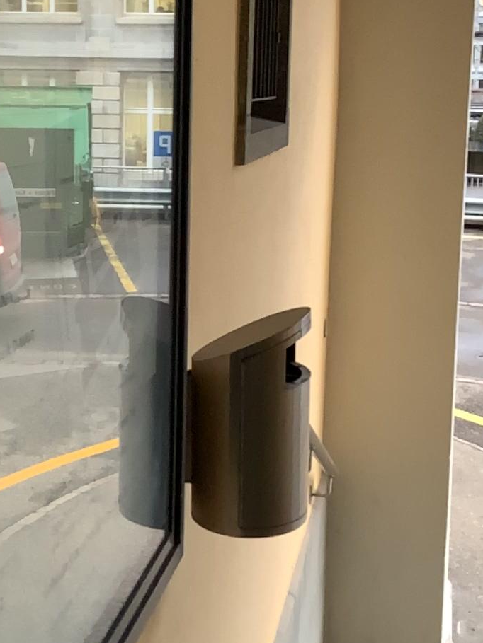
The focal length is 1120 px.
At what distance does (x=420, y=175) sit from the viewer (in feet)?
13.1

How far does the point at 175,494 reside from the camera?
62.9 inches

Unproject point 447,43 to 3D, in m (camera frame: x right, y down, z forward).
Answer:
(0.72, -0.98, 3.90)

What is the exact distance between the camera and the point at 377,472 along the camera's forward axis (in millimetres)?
4236

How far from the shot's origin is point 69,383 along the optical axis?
3.56 ft

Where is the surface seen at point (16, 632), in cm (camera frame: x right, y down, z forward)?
(-19, 26, 98)

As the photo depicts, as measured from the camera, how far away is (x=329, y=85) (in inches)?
157

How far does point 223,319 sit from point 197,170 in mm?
373

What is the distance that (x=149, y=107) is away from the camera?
4.28ft

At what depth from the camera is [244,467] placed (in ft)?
5.50

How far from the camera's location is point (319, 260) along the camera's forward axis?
131 inches

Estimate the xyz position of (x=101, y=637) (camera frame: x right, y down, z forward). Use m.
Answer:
(-0.15, 0.33, 1.21)

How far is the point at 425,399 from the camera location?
165 inches
